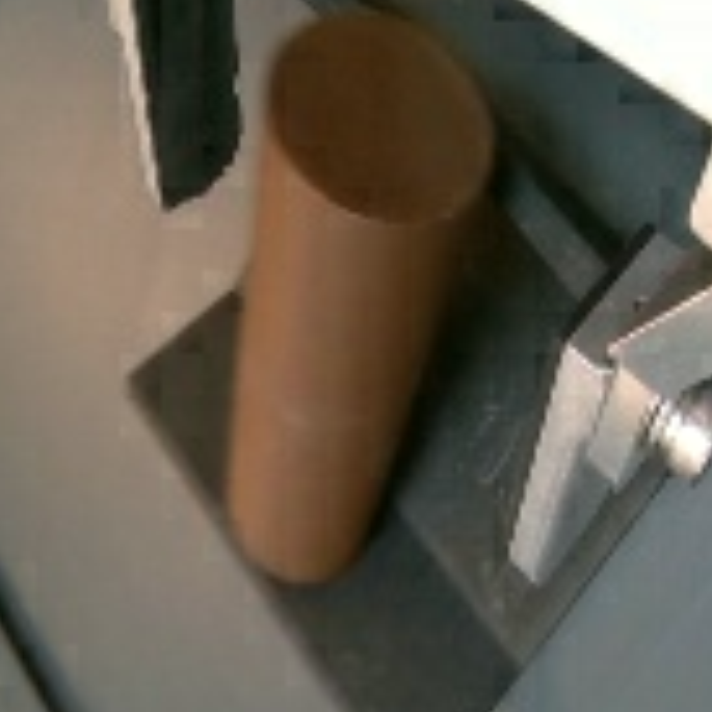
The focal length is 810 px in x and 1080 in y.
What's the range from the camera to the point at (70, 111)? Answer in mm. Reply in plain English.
Somewhere near 291 mm.
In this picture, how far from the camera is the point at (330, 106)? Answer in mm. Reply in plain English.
The camera is 141 mm from the point at (330, 106).
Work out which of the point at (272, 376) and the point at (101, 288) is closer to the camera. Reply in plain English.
The point at (272, 376), it seems.
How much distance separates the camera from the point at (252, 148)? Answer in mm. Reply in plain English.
That's 255 mm.
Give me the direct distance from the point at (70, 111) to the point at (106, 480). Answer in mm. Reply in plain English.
99 mm
